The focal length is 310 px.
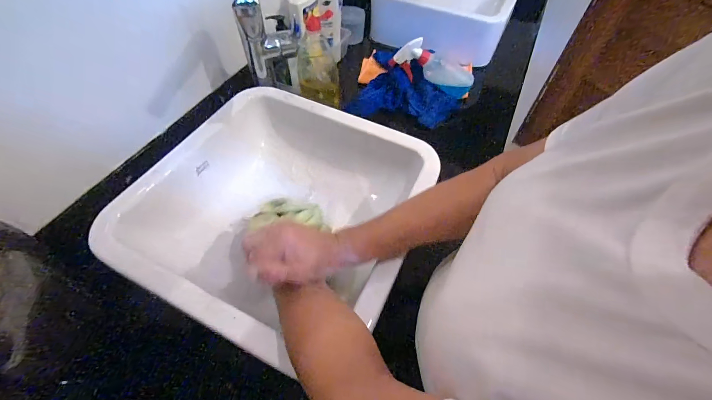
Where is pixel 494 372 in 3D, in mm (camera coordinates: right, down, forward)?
(75, 94, 170)

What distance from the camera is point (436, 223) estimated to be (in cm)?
37.4

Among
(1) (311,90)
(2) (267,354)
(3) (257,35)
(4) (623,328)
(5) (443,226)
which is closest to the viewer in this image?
(4) (623,328)

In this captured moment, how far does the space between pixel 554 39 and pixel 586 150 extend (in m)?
1.54

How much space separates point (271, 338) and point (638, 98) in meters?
0.39

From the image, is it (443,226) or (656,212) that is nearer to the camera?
(656,212)

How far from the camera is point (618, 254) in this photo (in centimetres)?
17.0

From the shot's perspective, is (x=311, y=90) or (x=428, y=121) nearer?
(x=311, y=90)

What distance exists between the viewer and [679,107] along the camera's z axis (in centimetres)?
18.4

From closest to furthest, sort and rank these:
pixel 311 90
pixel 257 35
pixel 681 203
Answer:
pixel 681 203 → pixel 257 35 → pixel 311 90

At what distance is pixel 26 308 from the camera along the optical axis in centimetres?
35.4

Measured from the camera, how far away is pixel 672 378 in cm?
11.9

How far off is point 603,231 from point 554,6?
5.098 feet

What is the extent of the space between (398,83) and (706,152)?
0.67m

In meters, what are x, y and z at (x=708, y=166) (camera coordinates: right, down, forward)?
(0.178, -0.017, 0.159)

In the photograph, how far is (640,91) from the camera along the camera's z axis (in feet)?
0.74

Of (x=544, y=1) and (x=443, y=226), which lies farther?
(x=544, y=1)

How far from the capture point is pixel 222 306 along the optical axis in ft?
1.19

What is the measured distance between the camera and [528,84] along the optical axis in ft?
5.13

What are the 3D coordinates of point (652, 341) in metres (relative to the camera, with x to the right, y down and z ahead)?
(0.124, 0.059, 0.131)

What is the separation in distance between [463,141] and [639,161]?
2.175 ft

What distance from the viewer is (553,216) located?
0.22 metres

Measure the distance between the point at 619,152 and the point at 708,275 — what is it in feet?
0.30
